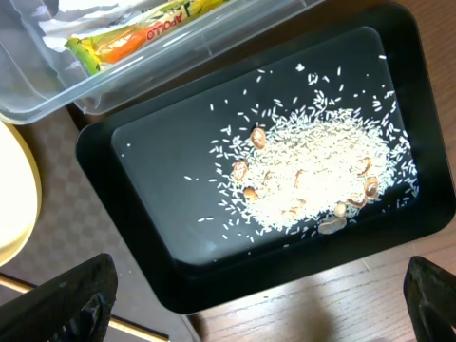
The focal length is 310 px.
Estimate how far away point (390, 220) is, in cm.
28.8
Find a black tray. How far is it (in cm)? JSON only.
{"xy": [203, 271], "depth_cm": 31.5}
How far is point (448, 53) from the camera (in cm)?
25.5
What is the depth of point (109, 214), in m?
0.25
